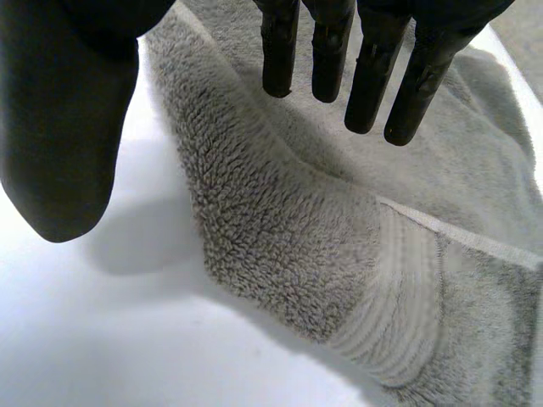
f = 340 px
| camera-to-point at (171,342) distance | 28.1 cm |
